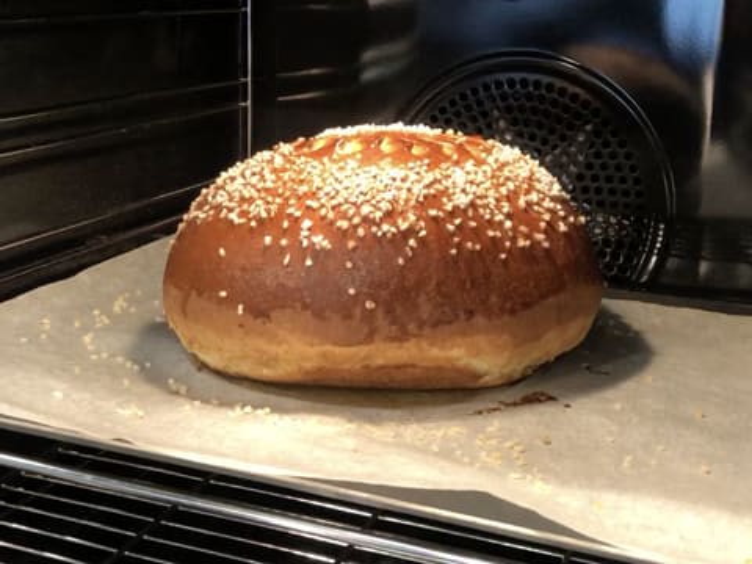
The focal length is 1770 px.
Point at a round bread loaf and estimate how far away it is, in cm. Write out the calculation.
Position in the image: (383, 262)
Opposite edges: (166, 268), (592, 259)
Apparent size = sqrt((592 - 166)^2 + (268 - 259)^2) = 426 px
Real size ≈ 22.5 cm
Depth = focal length * real size / apparent size = 1770 * 22.5 / 426 = 93.5 cm
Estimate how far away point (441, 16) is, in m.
1.13
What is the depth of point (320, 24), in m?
1.18
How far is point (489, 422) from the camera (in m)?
0.91
